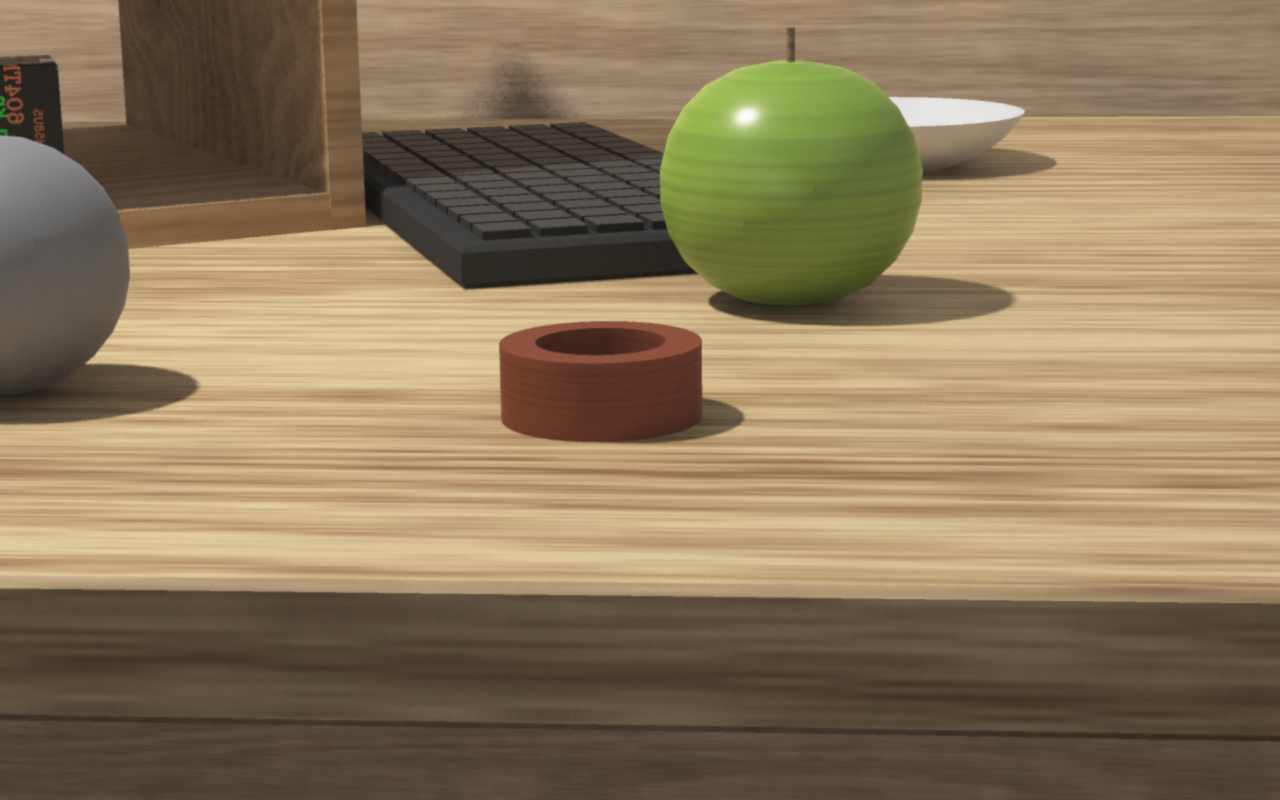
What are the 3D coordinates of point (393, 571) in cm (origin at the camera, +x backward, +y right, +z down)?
(-44.0, -4.8, 3.3)

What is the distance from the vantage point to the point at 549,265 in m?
0.729

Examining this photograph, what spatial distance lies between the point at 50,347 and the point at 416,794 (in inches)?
35.63

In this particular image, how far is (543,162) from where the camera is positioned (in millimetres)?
891

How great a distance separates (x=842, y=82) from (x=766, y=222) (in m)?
0.049

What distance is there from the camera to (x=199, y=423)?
0.557 meters

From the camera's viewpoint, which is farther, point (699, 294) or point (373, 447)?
point (699, 294)

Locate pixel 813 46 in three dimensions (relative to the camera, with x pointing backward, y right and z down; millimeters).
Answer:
(-1305, 100, -203)

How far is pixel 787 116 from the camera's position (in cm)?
65.2

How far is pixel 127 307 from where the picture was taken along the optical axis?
27.67 inches

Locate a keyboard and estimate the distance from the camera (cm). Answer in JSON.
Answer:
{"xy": [523, 202], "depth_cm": 79.1}

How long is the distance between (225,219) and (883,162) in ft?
0.904

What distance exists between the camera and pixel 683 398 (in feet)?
1.777

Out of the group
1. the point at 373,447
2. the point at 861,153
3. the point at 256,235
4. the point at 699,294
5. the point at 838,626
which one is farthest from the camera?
the point at 256,235

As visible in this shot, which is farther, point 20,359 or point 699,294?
point 699,294

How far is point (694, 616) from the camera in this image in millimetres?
430

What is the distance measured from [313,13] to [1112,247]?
0.300 m

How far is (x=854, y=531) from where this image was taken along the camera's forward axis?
1.514 ft
